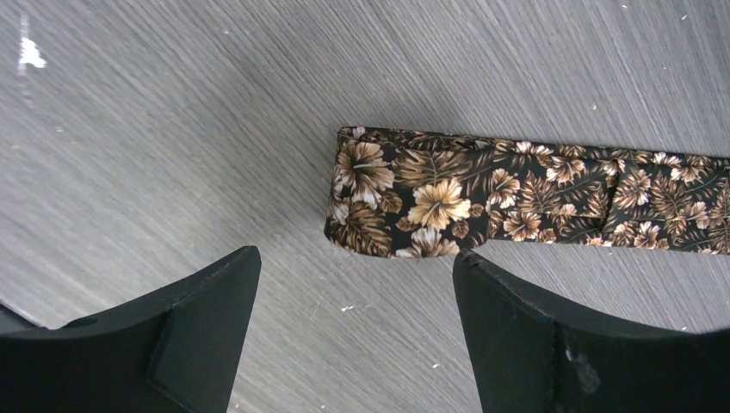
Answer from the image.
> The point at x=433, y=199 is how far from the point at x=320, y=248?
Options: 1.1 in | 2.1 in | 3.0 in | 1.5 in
3.0 in
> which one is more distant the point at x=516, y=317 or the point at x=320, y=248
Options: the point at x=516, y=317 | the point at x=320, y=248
the point at x=320, y=248
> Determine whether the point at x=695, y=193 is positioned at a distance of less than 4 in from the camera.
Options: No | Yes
No
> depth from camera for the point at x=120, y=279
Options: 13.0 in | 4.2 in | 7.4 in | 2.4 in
7.4 in
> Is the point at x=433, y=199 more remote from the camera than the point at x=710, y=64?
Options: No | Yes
No
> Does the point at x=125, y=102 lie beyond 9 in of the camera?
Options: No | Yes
No
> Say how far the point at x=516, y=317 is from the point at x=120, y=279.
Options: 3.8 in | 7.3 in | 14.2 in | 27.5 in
7.3 in
